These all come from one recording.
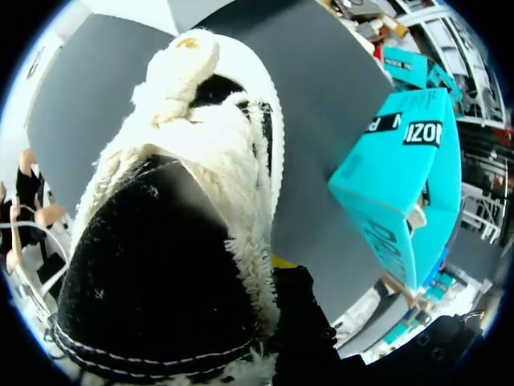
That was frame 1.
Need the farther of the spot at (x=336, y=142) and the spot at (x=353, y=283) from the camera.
the spot at (x=353, y=283)

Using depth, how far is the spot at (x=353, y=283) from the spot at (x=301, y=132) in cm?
41.9 cm

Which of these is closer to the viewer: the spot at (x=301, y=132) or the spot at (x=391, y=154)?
the spot at (x=391, y=154)

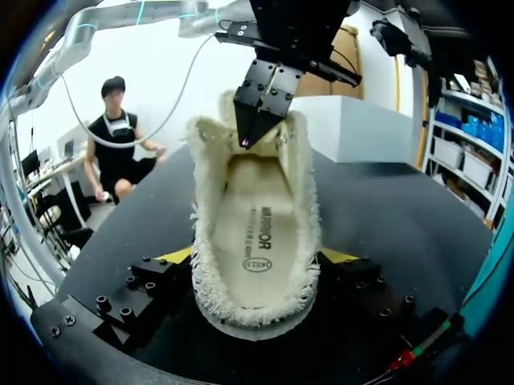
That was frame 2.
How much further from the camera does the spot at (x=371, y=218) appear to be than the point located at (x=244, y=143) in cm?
3.1 cm

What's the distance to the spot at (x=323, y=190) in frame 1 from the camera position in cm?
27.0 cm

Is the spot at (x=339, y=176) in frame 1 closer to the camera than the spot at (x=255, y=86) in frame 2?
no

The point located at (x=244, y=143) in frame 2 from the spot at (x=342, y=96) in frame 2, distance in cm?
26.5 cm

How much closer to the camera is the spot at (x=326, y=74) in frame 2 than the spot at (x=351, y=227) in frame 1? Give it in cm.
18.9 cm

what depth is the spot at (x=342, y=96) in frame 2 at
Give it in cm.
26.8 cm

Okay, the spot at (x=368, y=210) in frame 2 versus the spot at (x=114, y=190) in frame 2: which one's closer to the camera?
the spot at (x=368, y=210) in frame 2

